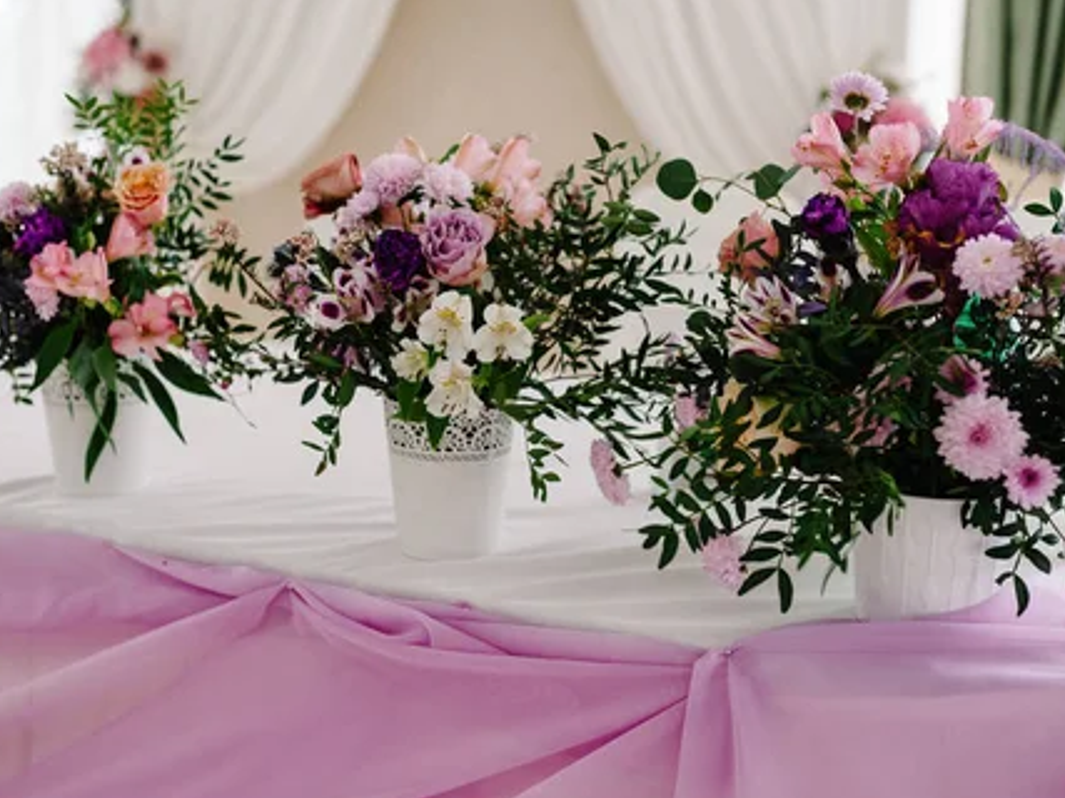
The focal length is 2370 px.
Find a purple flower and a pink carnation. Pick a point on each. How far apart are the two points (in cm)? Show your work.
Purple flower: at (954, 210), depth: about 189.3 cm
Pink carnation: at (981, 437), depth: about 182.6 cm
Gap across the image: about 18.1 cm
Depth gap = 189.3 - 182.6 = 6.7 cm
Total distance = sqrt(gap across the image^2 + depth gap^2) = sqrt(18.1^2 + 6.7^2) = 19.3 cm
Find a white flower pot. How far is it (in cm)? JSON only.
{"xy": [450, 485], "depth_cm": 212.0}
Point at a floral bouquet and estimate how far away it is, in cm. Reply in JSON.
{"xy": [462, 295], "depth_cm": 200.3}
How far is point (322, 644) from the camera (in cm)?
208.6
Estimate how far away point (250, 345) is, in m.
2.220
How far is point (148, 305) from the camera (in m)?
2.219
